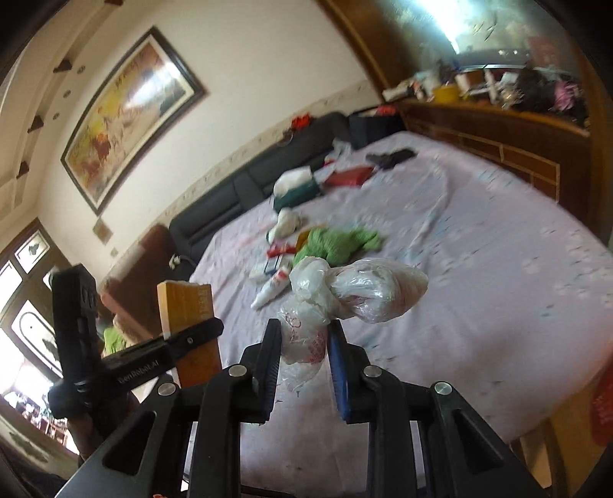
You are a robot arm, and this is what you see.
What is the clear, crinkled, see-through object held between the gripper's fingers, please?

It looks like a clear plastic bag.

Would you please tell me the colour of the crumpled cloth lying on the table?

The crumpled cloth is green.

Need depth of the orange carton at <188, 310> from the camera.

189 mm

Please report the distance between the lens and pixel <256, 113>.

1537 mm

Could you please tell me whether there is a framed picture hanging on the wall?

Yes, a framed picture is hanging on the wall.

